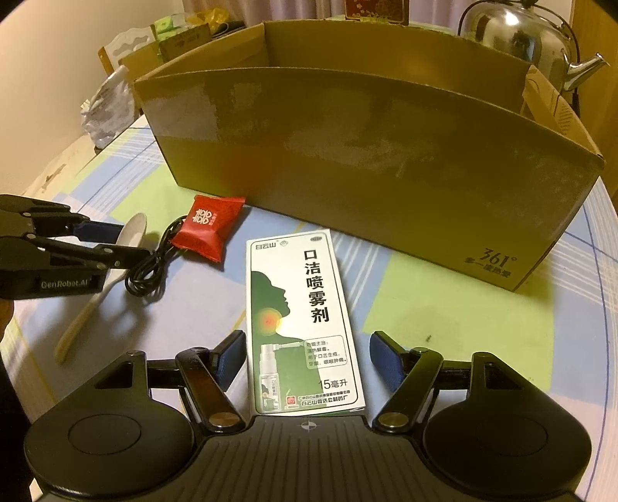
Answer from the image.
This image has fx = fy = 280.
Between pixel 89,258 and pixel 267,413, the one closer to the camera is pixel 267,413.
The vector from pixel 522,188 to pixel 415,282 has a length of 100 millimeters.
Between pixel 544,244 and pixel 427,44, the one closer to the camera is pixel 544,244.
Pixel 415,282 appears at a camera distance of 194 millimeters.
